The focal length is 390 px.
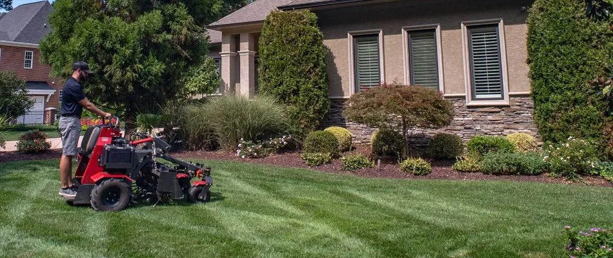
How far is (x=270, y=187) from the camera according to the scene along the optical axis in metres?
6.68

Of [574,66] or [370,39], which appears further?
[370,39]

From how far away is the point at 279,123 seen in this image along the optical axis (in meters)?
10.7

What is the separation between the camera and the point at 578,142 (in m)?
8.15

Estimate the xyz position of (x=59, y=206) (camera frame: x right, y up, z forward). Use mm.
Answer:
(-3048, -960, 4816)

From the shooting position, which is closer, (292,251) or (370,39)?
(292,251)

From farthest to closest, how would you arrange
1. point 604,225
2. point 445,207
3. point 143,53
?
point 143,53
point 445,207
point 604,225

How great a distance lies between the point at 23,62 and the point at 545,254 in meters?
35.0

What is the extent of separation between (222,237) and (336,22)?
31.2 feet

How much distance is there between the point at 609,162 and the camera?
8.11 m

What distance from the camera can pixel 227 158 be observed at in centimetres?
1006

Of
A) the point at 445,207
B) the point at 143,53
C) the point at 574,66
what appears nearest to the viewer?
the point at 445,207

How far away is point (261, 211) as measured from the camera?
197 inches

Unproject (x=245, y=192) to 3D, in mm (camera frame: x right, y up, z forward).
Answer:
(-966, -1006, 6176)

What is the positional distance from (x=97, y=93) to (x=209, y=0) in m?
4.26

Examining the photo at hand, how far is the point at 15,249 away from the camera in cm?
340

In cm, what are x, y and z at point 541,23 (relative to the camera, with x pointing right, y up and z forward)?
(557, 250, 924)

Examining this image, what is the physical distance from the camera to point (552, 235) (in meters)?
4.14

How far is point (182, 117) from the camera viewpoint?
11.0m

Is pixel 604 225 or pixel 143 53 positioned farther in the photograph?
pixel 143 53

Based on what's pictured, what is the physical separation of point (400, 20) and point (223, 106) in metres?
5.69

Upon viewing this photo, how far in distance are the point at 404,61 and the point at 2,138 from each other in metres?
10.8

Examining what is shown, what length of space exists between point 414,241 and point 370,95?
5.17 meters
